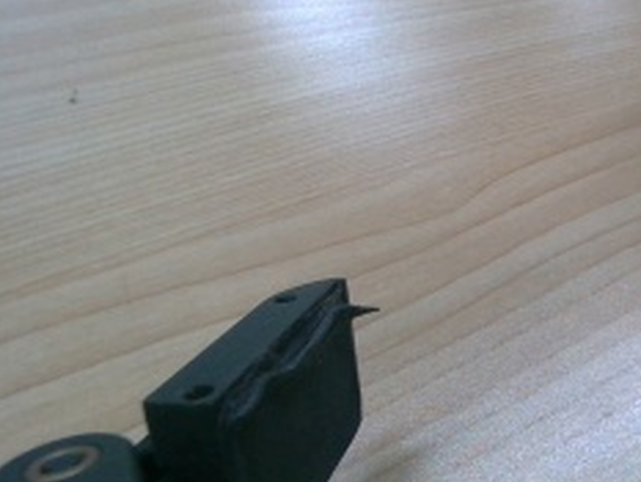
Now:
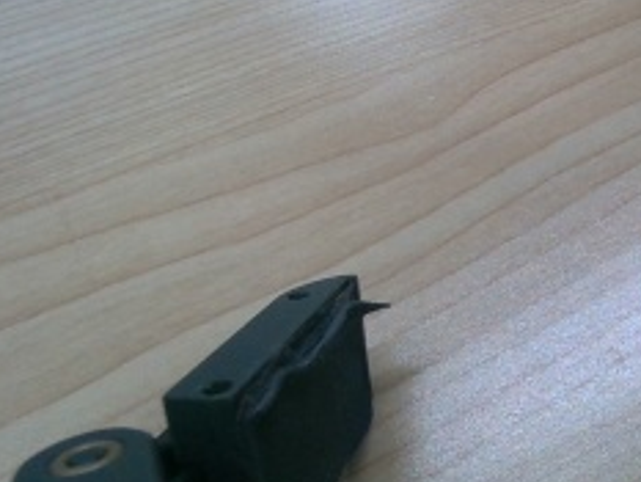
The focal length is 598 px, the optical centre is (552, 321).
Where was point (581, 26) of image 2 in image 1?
[576, 135]
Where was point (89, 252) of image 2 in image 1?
[143, 311]
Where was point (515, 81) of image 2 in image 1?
[520, 178]
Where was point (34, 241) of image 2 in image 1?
[95, 300]
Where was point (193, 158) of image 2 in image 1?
[239, 234]
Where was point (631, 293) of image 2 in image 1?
[618, 357]
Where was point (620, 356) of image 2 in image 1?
[609, 411]
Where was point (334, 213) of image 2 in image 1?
[361, 283]
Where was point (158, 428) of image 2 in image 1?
hidden
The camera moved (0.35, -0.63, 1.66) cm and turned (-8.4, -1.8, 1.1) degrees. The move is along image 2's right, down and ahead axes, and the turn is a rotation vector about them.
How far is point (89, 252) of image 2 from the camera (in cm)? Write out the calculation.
Same point in image 1: (143, 311)
Lens distortion: small
Without the rotation = (143, 311) rotated by (8.4, 1.8, -1.1) degrees = (164, 231)
Disparity in x = 164 - 89 = 75 px
Pixels from centre = 164 - 552 = -388 px
Depth = (focal length * move right - pixels from centre * move ahead) / disparity = (598 * 0.35 - (-388) * 1.66) / 75 = (209.3 - (-644.08)) / 75 = 853.38 / 75 = 11.4 cm
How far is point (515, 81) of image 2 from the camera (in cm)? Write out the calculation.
Same point in image 1: (520, 178)
Lens distortion: small
Without the rotation = (520, 178) rotated by (8.4, 1.8, -1.1) degrees = (534, 82)
Disparity in x = 534 - 515 = 19 px
Pixels from centre = 534 - 552 = -18 px
Depth = (focal length * move right - pixels from centre * move ahead) / disparity = (598 * 0.35 - (-18) * 1.66) / 19 = (209.3 - (-29.88)) / 19 = 239.18 / 19 = 12.6 cm
